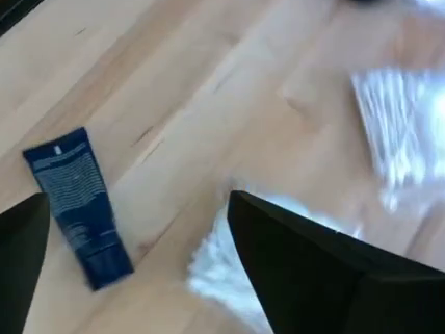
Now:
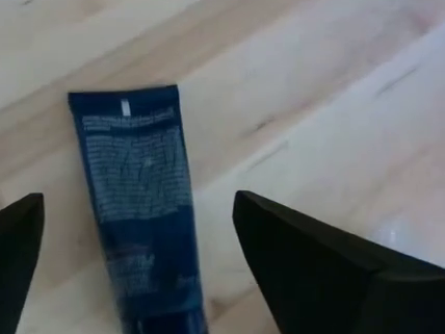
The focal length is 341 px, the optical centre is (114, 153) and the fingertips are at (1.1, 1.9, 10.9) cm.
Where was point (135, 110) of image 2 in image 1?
[63, 149]
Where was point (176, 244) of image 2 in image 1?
[99, 216]
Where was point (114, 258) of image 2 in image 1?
[67, 231]
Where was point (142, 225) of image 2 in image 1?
[78, 210]
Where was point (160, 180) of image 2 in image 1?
[83, 184]
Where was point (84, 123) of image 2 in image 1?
[35, 165]
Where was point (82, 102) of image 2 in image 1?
[31, 154]
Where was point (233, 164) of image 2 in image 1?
[132, 162]
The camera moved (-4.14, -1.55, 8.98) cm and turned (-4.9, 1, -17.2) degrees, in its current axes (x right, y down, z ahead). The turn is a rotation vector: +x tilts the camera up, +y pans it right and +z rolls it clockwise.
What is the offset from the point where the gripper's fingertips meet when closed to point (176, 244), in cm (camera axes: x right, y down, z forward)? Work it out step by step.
Match in image 1: (99, 216)
Lens distortion: small
Corrected for the turn = (99, 216) rotated by (4.9, -1, 17.2) degrees = (80, 179)
Shift in x = 80 - 176 = -96 px
Pixels from centre = 80 - 114 = -34 px
Depth = (focal length * move right - pixels from centre * move ahead) / shift = (341 * (-4.14) - (-34) * 8.98) / (-96) = (-1411.74 - (-305.32)) / (-96) = -1106.42 / (-96) = 11.5 cm
Right of the camera = (x - centre x) * depth / focal length = (176 - 114) * 11.5 / 341 = 2.1 cm
Down from the camera = (y - centre y) * depth / focal length = (244 - 153) * 11.5 / 341 = 3.1 cm
Offset = (right, down, depth) - fingertips = (2.1, 3.1, 11.5) - (1.1, 1.9, 10.9) = (1.0, 1.2, 0.6) cm
Would the fingertips close on that exact spot? maybe
